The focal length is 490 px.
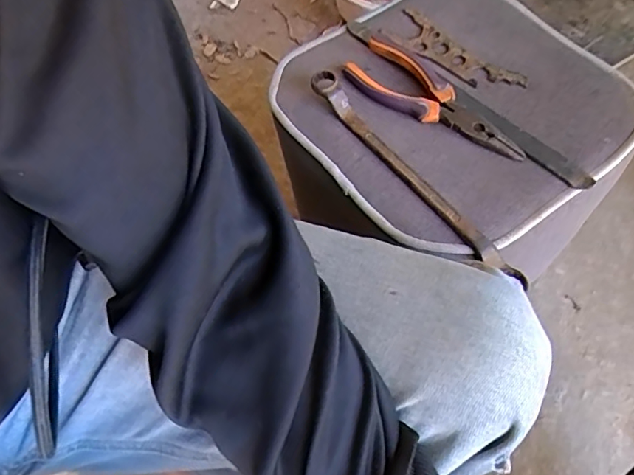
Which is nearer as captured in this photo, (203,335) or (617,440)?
(203,335)

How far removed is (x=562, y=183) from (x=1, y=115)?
0.385 metres

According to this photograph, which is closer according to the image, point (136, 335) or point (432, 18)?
point (136, 335)

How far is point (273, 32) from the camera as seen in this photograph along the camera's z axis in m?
0.942

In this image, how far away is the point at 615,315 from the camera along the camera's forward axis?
64.7 cm

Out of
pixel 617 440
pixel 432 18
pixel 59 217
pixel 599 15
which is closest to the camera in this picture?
pixel 59 217

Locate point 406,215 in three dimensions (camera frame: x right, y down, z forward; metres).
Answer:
(0.075, -0.019, 0.405)

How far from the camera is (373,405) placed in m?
0.247

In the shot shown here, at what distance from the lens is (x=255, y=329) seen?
0.234 metres

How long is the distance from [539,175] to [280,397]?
0.981 ft

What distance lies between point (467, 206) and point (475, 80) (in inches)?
5.62

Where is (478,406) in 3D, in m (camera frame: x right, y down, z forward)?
(0.085, 0.089, 0.252)

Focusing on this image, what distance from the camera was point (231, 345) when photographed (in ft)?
0.779

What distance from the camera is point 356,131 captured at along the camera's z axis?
444mm

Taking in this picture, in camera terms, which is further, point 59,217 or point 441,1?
point 441,1

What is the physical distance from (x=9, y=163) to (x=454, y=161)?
0.336 metres

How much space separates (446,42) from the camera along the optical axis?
1.561 feet

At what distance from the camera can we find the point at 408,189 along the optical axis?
414 millimetres

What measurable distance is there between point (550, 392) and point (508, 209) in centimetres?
34.9

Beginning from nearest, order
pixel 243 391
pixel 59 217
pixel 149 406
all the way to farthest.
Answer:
pixel 59 217 < pixel 243 391 < pixel 149 406

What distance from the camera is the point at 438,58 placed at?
0.477 m

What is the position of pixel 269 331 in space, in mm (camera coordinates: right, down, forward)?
(-22, 44, 232)

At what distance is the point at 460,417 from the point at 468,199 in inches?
7.90
